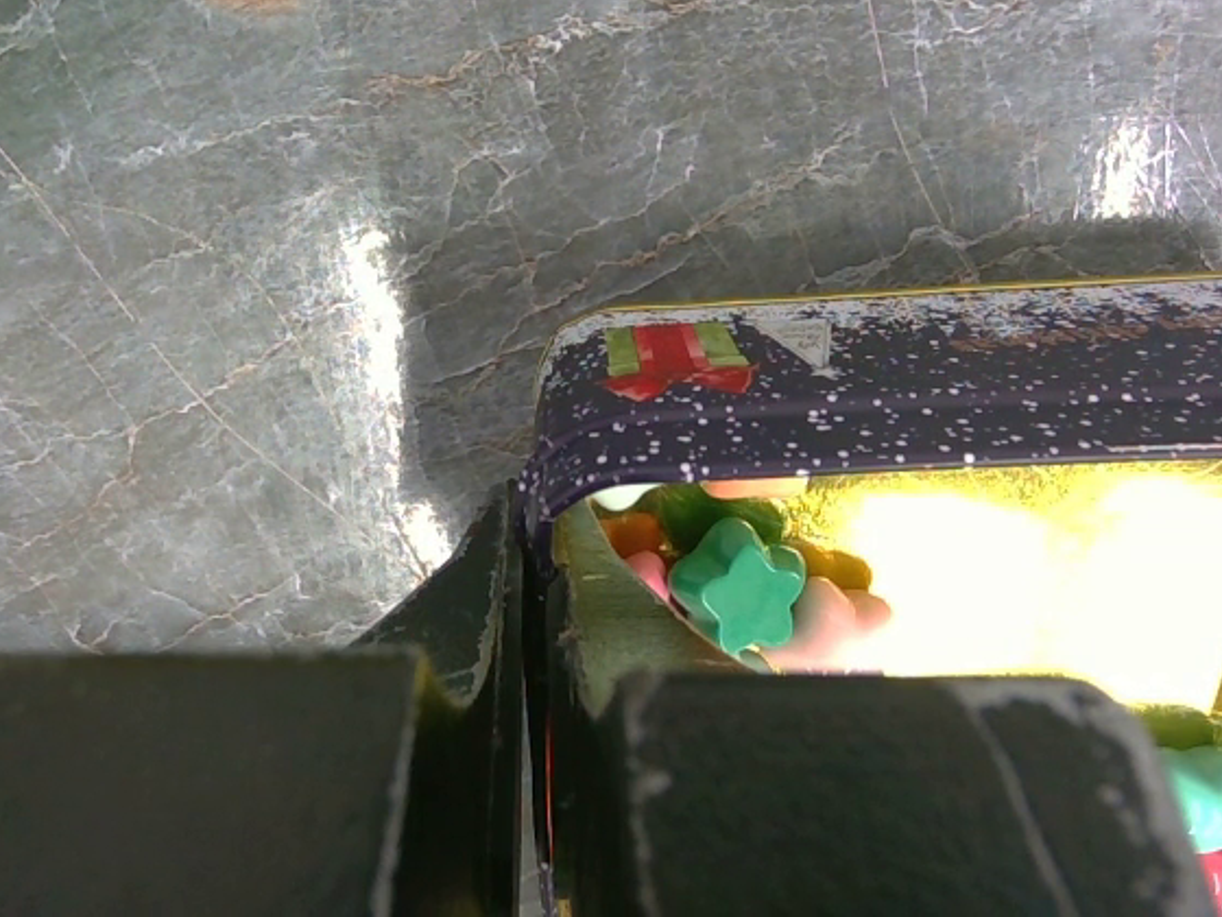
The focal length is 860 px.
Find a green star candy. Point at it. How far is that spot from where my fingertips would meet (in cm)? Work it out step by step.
Where the fingertips would meet: at (539, 503), depth ≈ 14.9 cm
Green star candy: at (738, 584), depth ≈ 15.6 cm
Forward = object depth - fingertip depth = 15.6 - 14.9 = 0.7 cm
Right of the fingertips ≈ 3.6 cm
Down from the fingertips ≈ 1.6 cm
Straight-line distance = √(forward² + right² + down²) = √(0.7² + 3.6² + 1.6²) = 4.0 cm
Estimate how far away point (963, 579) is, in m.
0.18
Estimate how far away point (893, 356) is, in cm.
11.9
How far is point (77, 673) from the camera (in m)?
0.03
